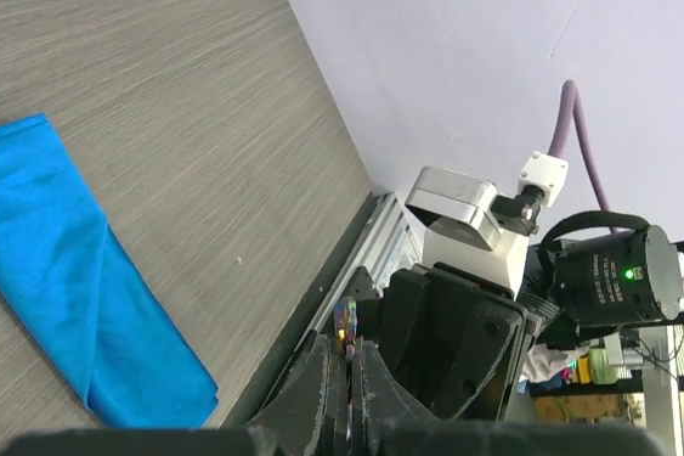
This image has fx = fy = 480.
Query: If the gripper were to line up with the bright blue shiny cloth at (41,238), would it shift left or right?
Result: left
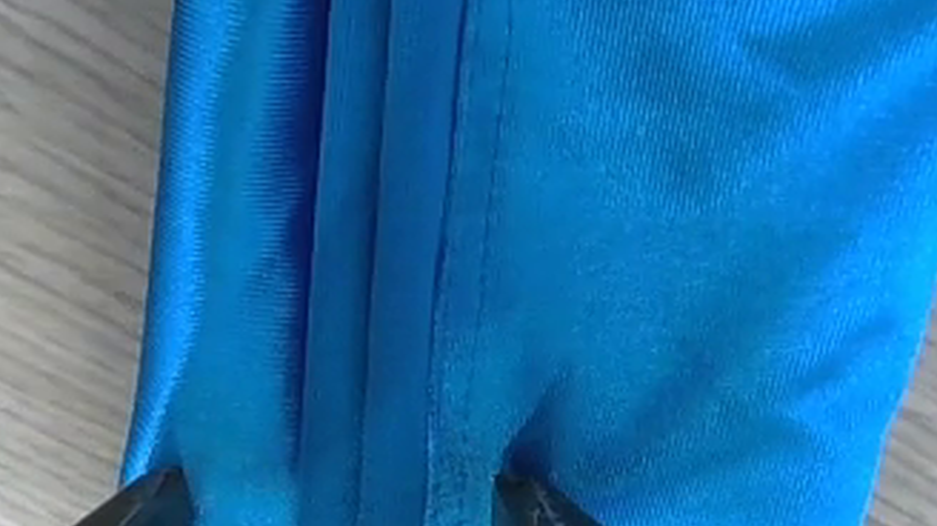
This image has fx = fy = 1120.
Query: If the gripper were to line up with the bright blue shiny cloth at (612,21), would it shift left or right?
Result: right
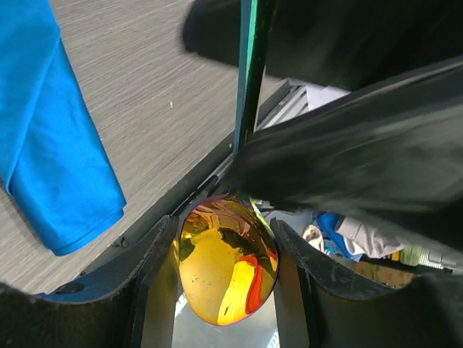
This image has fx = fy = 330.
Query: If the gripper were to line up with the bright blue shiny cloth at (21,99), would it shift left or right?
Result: left
